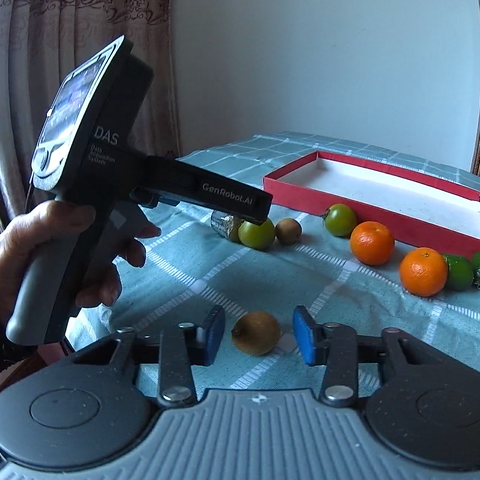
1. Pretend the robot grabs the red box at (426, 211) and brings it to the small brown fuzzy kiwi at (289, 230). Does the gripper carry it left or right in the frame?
left
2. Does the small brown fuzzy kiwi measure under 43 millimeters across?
yes
